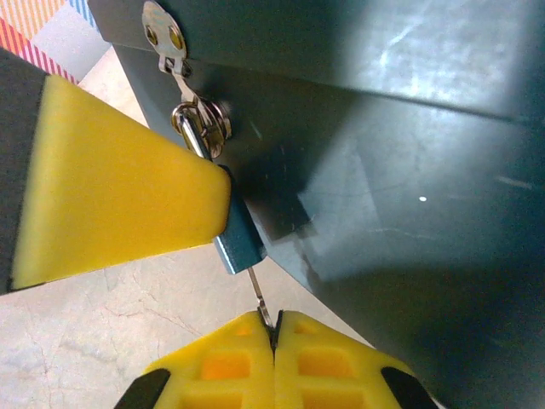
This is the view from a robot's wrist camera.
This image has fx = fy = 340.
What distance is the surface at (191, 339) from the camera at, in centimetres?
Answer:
17.8
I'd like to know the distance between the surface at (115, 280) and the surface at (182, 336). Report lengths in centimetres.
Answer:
8.5
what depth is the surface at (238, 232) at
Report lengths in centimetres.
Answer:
7.8
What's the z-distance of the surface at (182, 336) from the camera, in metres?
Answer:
0.182
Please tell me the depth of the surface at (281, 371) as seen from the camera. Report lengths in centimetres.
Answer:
6.2
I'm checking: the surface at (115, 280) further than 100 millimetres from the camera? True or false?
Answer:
True.
